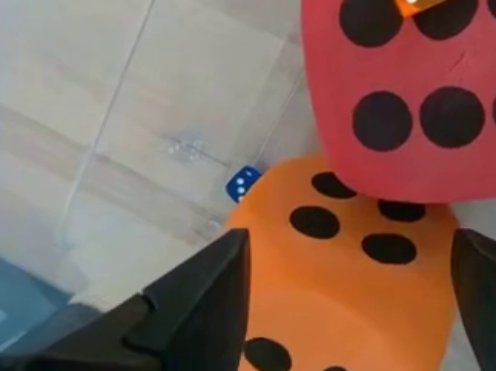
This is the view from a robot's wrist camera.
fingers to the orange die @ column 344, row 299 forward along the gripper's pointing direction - 2 cm
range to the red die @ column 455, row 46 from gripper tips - 6 cm
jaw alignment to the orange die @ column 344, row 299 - 0 cm left and 3 cm down
